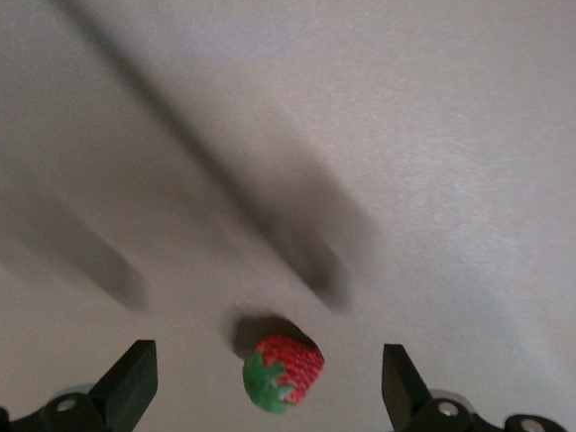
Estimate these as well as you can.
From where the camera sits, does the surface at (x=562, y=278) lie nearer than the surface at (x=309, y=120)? no
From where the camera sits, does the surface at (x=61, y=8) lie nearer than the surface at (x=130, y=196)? yes
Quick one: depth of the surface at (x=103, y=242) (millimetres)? The depth is 161 mm.
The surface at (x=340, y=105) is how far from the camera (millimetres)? It's 142 mm away.
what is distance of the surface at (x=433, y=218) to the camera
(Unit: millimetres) Around 159 mm.
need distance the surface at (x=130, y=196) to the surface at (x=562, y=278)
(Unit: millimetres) That's roughly 192 mm.
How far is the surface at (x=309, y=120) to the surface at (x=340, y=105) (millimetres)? My estimate is 12 mm.
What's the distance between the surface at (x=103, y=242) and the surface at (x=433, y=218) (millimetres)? Estimated: 138 mm.
